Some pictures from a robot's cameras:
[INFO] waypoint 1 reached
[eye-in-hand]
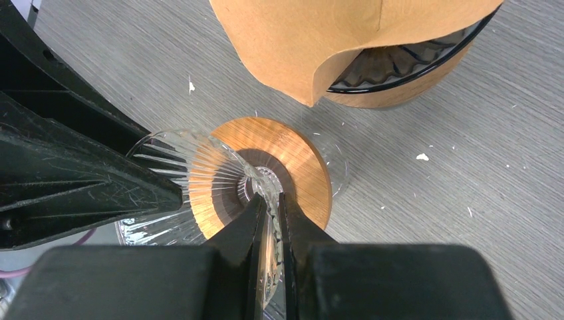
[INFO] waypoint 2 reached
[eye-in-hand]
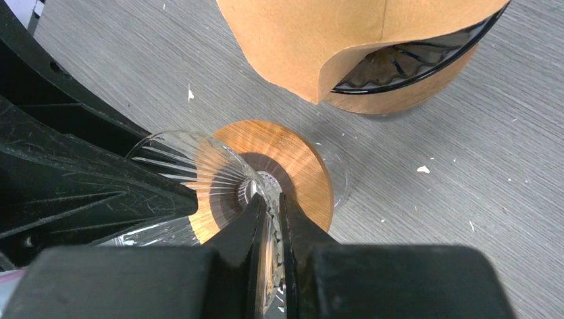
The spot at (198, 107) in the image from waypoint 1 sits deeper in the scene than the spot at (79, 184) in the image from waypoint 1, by 238 mm.
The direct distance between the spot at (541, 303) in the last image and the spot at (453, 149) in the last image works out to 145 mm.
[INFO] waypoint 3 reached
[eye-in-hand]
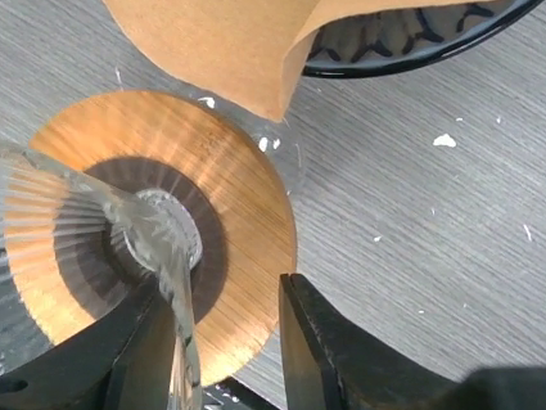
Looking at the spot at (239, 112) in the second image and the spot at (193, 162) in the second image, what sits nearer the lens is the spot at (193, 162) in the second image.
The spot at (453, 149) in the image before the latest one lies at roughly 256 mm from the camera.
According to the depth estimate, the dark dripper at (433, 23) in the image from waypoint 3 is 102 mm from the camera.
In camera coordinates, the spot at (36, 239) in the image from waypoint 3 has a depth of 173 mm.
